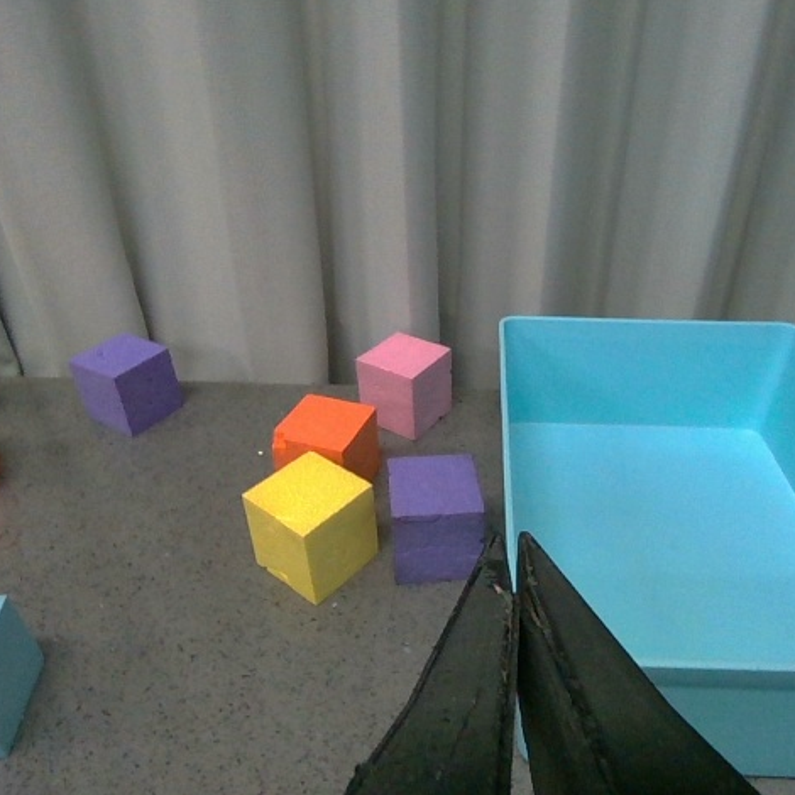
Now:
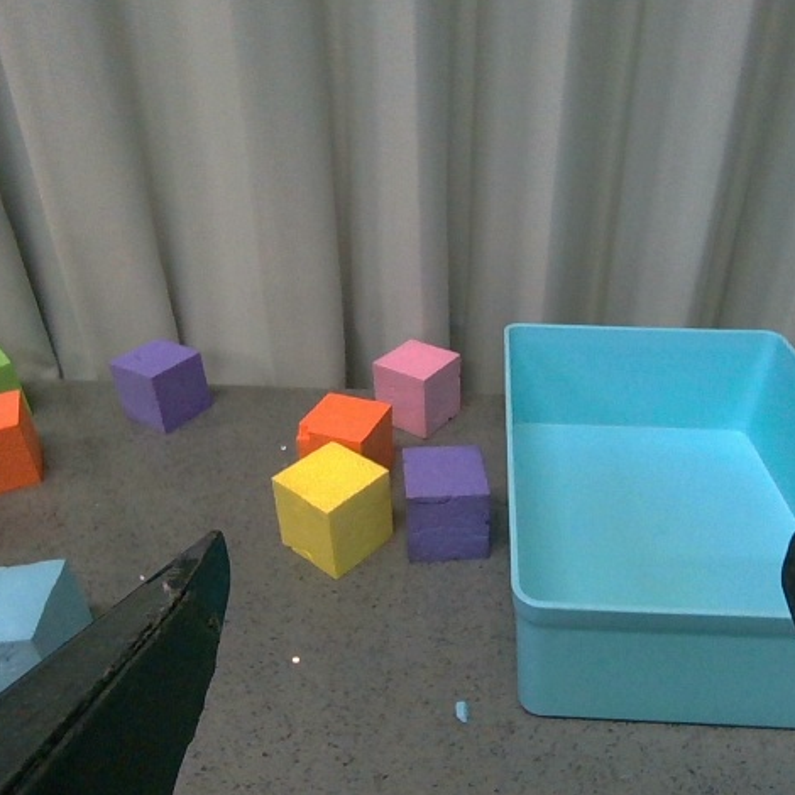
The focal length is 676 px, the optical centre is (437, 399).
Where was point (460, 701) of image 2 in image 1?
hidden
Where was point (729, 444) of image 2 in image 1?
[742, 443]
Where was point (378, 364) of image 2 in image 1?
[362, 361]
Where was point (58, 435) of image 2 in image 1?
[15, 440]
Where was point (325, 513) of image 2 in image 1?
[301, 536]
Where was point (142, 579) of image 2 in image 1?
[101, 607]
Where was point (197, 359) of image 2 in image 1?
[165, 356]
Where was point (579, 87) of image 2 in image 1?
[580, 54]
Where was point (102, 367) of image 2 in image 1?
[64, 364]
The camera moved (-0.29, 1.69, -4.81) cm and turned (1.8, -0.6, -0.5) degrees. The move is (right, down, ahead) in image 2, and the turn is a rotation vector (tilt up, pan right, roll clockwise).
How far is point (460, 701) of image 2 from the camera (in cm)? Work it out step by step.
Same point in image 1: hidden, so can't triangulate
Depth by eye ≈ 38.5 cm
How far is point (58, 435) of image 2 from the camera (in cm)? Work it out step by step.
Same point in image 1: (15, 440)
Lens distortion: small
Without the rotation = (15, 440) rotated by (-1.8, 0.6, 0.5) degrees = (23, 457)
Disparity in x = 23 − 58 = -35 px
Pixels from centre = 23 − 437 = -414 px
Depth = (focal length × move right − pixels from centre × move ahead) / disparity = (676 × (-0.29) − (-414) × (-4.81)) / (-35) = (-196.04 − 1991.34) / (-35) = -2187.38 / (-35) = 62.5 cm
